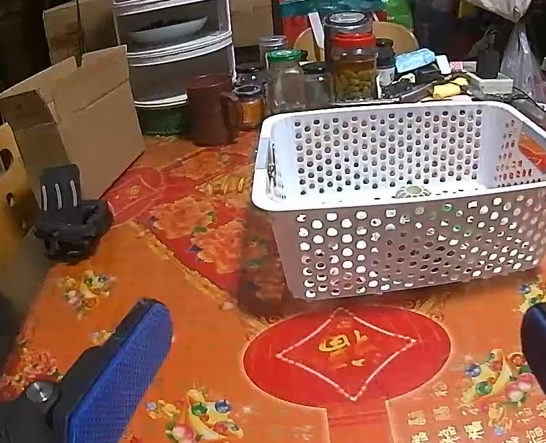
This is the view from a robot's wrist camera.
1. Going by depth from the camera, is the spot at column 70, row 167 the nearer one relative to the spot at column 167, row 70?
yep
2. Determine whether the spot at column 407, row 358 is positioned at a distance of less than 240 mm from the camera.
nope
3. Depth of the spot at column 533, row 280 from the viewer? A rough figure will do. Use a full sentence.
The z-distance from the camera to the spot at column 533, row 280 is 364 mm.
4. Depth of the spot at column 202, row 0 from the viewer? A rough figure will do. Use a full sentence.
The photo places the spot at column 202, row 0 at a depth of 676 mm.
